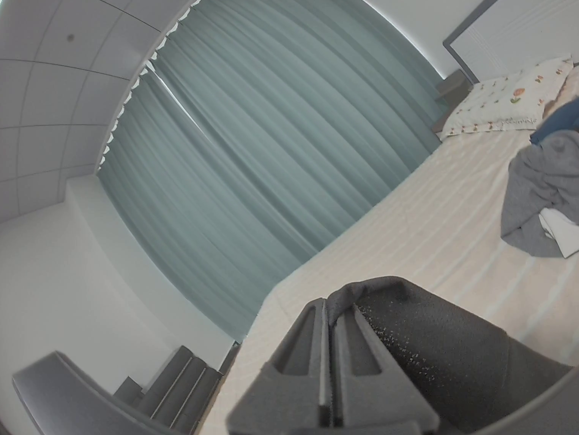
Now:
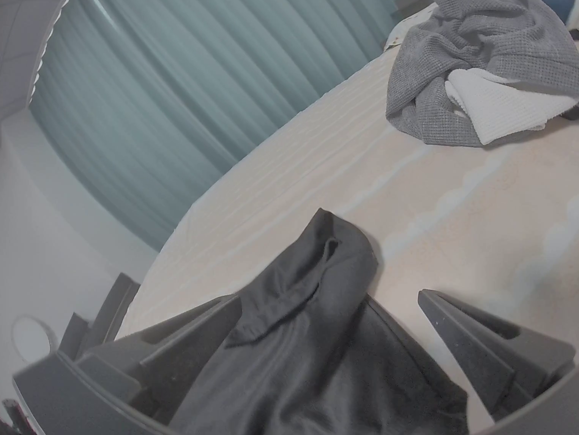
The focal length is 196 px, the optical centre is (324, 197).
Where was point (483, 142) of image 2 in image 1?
[565, 256]
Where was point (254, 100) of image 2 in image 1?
[328, 193]
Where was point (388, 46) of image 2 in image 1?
[445, 135]
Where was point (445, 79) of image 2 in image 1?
[539, 214]
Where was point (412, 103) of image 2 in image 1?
[519, 229]
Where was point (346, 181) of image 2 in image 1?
[487, 286]
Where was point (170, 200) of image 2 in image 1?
[242, 281]
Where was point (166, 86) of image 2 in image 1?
[245, 179]
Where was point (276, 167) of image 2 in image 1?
[396, 269]
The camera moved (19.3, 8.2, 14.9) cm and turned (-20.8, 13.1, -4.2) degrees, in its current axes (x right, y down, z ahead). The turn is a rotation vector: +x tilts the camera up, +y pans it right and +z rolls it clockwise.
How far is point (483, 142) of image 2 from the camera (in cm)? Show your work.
Match in image 1: (565, 256)
Lens distortion: too large to triangulate
Depth by eye ≈ 13.2 cm
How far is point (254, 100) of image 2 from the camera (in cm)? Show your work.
Match in image 1: (328, 193)
Lens distortion: too large to triangulate
Depth by eye ≈ 120.3 cm
